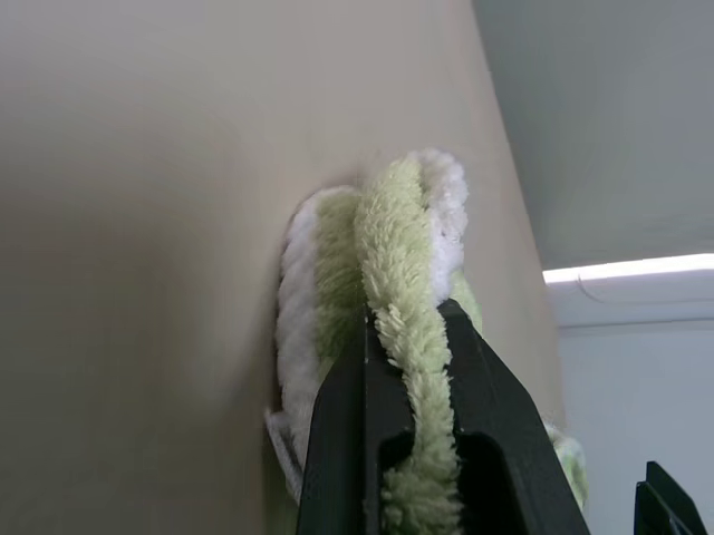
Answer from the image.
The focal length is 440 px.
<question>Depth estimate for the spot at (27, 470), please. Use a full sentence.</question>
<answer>The spot at (27, 470) has a depth from the camera of 62 millimeters.</answer>
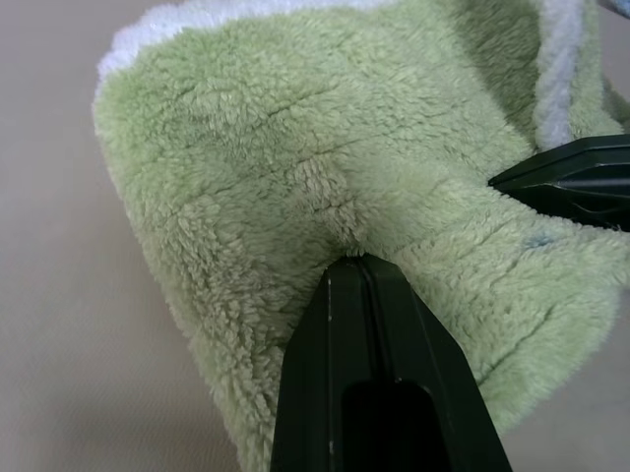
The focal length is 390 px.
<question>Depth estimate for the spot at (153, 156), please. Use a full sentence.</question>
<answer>The spot at (153, 156) has a depth from the camera of 88 millimeters.</answer>
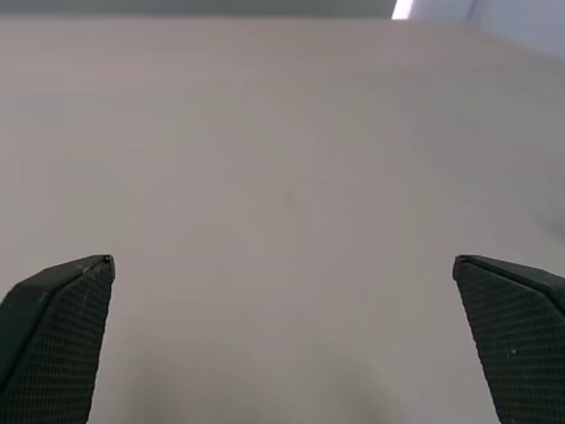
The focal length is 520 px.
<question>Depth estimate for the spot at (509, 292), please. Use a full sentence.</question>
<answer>The spot at (509, 292) has a depth from the camera of 88 millimeters.</answer>
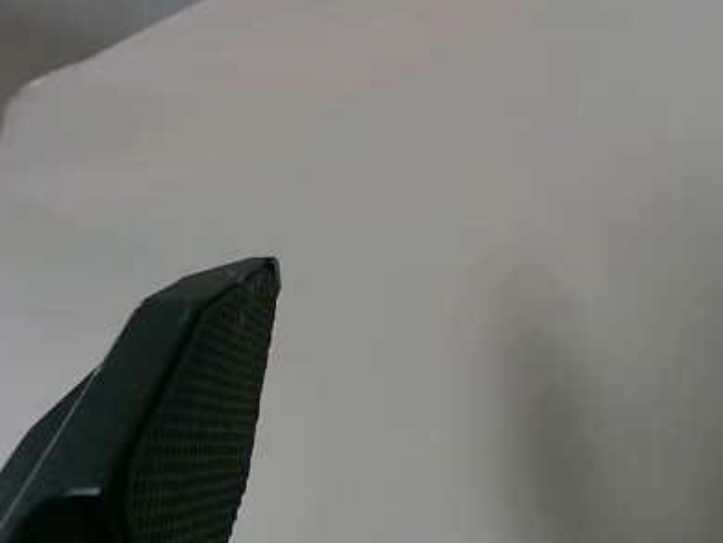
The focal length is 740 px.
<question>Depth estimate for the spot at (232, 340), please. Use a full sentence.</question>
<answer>The spot at (232, 340) has a depth from the camera of 84 millimeters.</answer>
